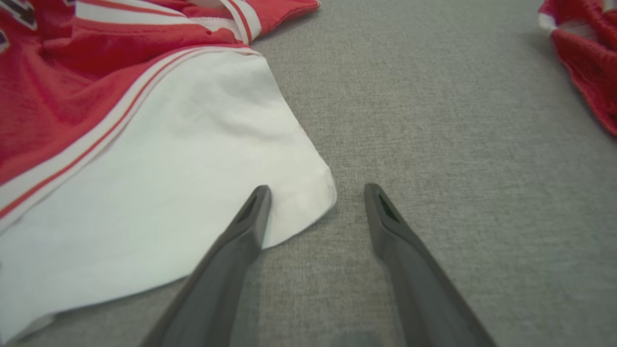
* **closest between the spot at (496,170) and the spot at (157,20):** spot at (496,170)
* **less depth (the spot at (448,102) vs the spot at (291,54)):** spot at (448,102)
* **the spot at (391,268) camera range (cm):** 7.8
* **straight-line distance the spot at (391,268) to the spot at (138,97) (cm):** 14.3
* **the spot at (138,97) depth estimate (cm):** 12.2
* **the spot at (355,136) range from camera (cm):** 11.8
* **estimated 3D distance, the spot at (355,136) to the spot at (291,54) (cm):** 8.6
